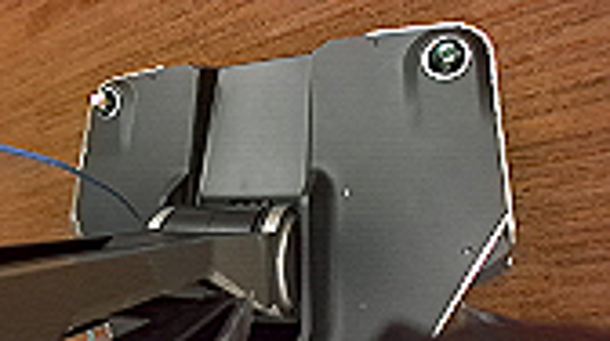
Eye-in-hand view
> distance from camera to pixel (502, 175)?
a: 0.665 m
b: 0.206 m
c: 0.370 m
c
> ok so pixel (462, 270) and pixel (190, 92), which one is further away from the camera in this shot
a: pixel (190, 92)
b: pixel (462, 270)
a
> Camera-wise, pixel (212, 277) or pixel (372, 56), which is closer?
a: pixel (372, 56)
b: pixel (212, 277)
b
